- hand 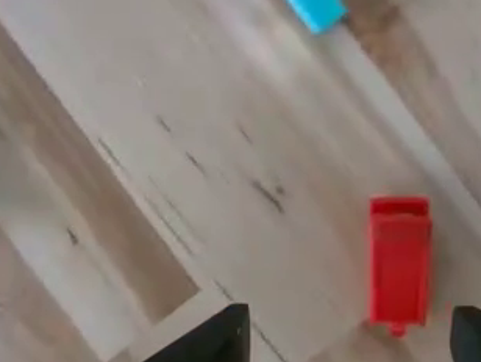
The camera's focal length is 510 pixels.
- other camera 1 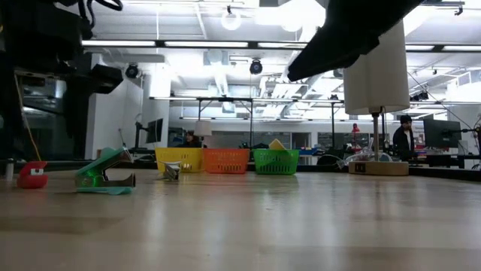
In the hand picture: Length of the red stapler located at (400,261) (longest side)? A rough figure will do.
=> 4 cm
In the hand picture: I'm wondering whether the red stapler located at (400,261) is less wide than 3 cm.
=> Yes
